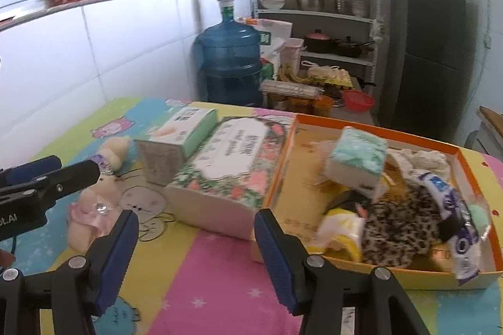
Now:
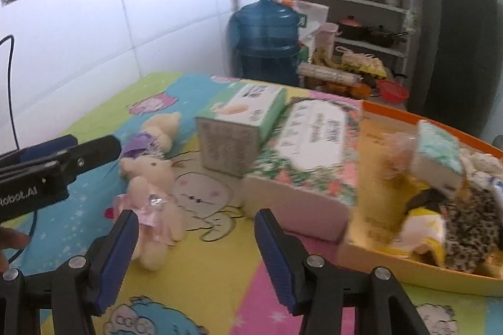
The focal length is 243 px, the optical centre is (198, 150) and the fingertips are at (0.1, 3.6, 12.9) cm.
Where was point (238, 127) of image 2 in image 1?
[166, 147]
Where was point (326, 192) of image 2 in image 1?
[229, 196]
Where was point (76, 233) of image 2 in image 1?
[44, 238]
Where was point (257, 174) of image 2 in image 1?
[174, 183]
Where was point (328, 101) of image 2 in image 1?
[255, 118]
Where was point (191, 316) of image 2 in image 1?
[128, 300]
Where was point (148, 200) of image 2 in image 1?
[95, 207]
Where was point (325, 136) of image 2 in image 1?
[240, 150]
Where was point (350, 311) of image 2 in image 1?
[265, 301]
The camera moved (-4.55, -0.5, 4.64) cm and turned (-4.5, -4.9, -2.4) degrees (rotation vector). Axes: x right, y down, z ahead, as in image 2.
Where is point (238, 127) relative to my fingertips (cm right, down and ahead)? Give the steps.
Match in image 1: (166, 147)
Lens distortion: small
With the camera's turn undone = (166, 147) rotated by (4.5, 4.9, 2.4) degrees = (187, 127)
Parallax in x = 187 − 238 = -51 px
Pixels from centre = 187 − 198 = -11 px
Depth = (focal length × move right − pixels from centre × move ahead) / parallax = (243 × (-4.55) − (-11) × 4.64) / (-51) = (-1105.65 − (-51.04)) / (-51) = -1054.61 / (-51) = 20.7 cm
Right of the camera = (x − centre x) × depth / focal length = (238 − 198) × 20.7 / 243 = 3.4 cm
Down from the camera = (y − centre y) × depth / focal length = (127 − 150) × 20.7 / 243 = -2.0 cm
From the fingertips = (right, down, depth) − fingertips = (3.4, -2.0, 20.7) − (0.1, 3.6, 12.9) = (3.3, -5.6, 7.8) cm
If I closed now, would that point be between the fingertips? no
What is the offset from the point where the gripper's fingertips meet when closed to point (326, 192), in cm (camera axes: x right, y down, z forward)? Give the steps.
Match in image 1: (229, 196)
Lens distortion: too large to triangulate
Depth ≈ 14.4 cm
Right of the camera ≈ 8.6 cm
Down from the camera ≈ 2.8 cm
From the fingertips = (right, down, depth) − fingertips = (8.6, 2.8, 14.4) − (0.1, 3.6, 12.9) = (8.5, -0.8, 1.5) cm
If I closed now, would that point be between the fingertips? no
